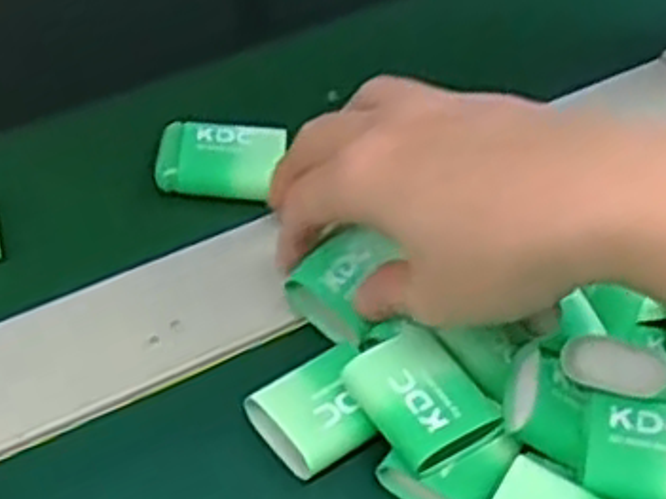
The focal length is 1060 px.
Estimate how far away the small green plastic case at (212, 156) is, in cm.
42.5
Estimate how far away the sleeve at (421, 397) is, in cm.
33.7
